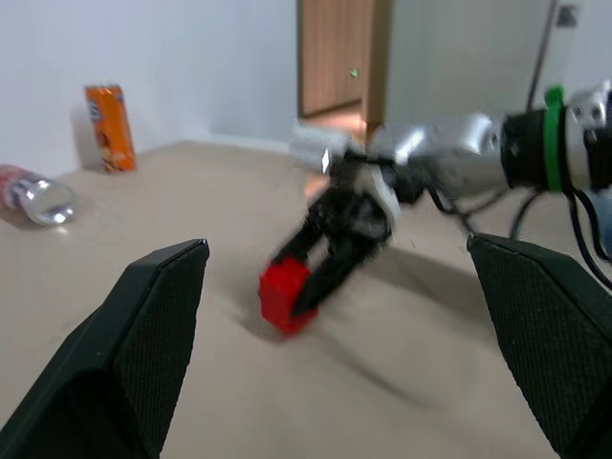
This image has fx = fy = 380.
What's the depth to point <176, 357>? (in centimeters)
Approximately 7.7 cm.

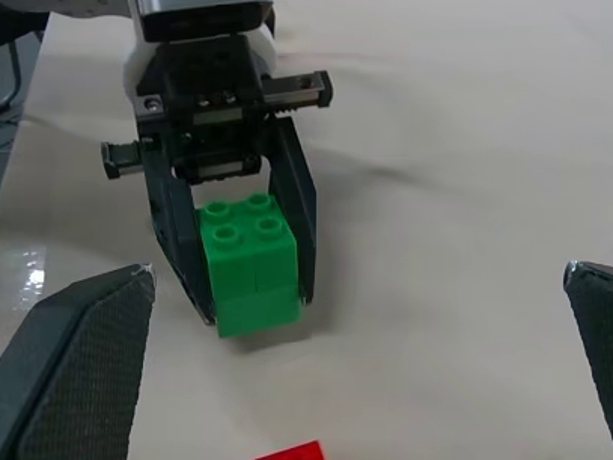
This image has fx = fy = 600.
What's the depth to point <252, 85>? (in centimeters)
Approximately 23.0 cm.

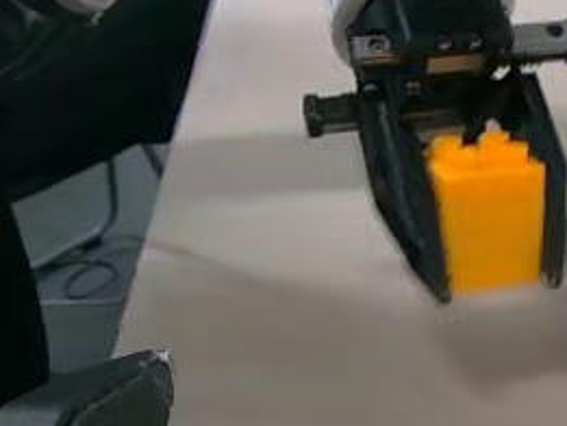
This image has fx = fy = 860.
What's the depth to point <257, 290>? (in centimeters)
Approximately 34.7 cm.

